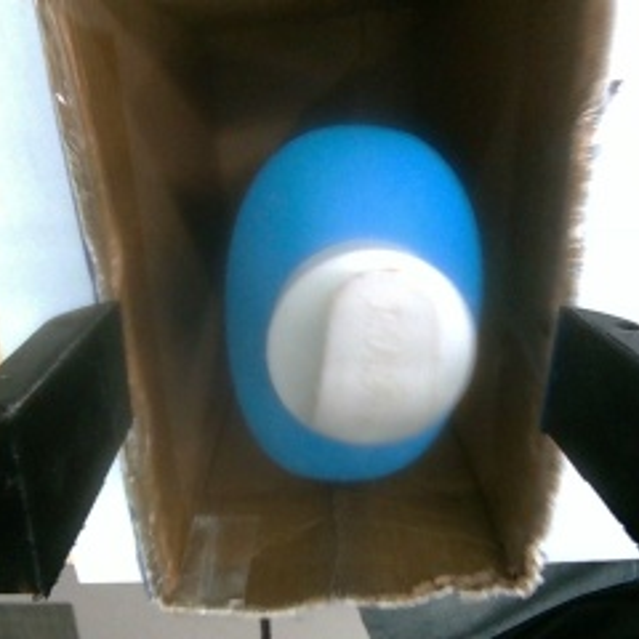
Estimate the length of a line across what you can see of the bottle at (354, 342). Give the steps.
Physical size ≈ 7.2 cm
Endpoints: (354, 126), (354, 480)
Size in pixels = 480 - 126 = 354 px
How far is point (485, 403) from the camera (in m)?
0.16
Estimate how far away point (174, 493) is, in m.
0.15
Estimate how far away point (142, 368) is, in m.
0.14
